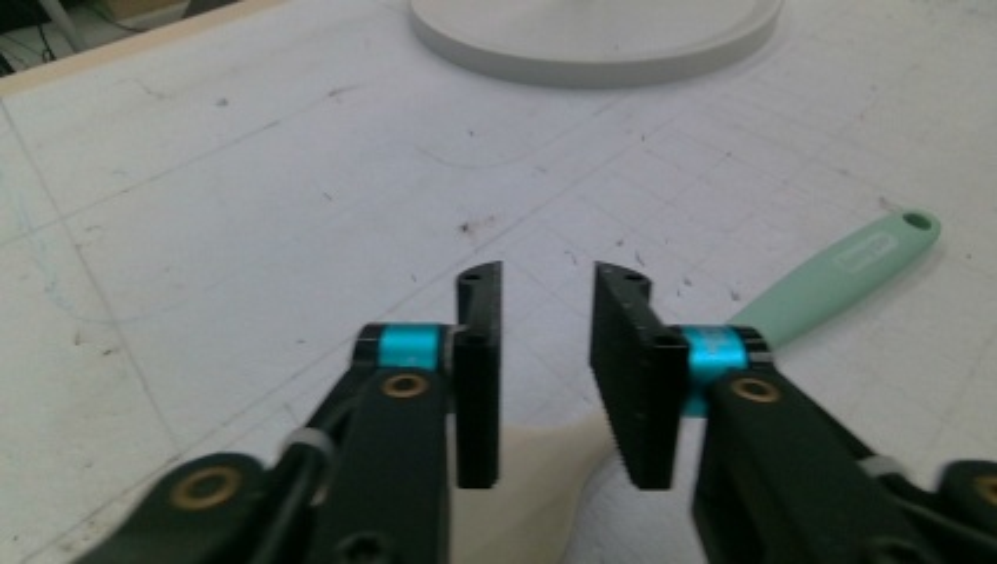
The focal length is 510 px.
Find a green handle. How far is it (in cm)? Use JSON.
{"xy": [840, 276], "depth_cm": 14.7}
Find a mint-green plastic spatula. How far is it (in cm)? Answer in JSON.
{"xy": [513, 518], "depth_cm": 11.4}
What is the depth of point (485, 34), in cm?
24.8
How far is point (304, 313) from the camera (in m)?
0.16
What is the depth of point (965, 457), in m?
0.12
